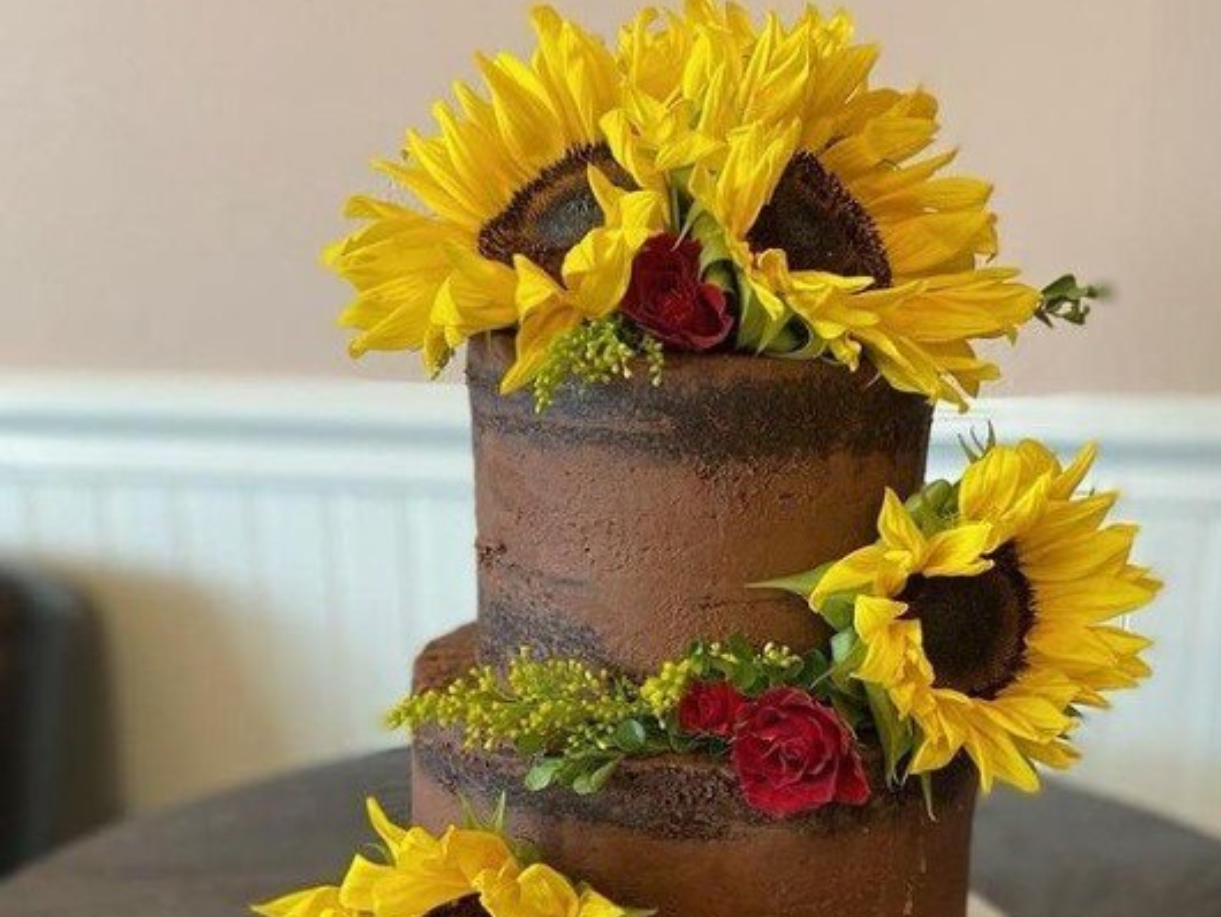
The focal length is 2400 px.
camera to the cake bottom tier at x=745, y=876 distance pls Approx. 82.0 cm
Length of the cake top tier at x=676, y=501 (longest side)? Approx. 15.3 cm
